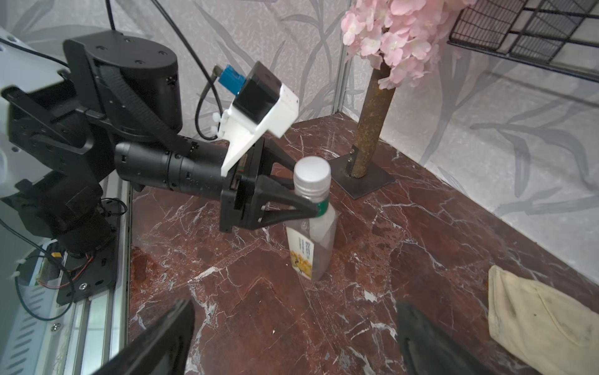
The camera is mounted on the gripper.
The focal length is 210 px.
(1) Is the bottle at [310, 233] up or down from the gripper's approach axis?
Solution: down
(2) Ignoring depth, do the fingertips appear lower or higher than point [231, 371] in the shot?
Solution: higher
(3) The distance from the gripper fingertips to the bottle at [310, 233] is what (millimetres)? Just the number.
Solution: 175
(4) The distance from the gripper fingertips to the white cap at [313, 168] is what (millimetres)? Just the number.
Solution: 150
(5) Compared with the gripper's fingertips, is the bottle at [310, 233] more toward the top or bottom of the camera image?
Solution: top
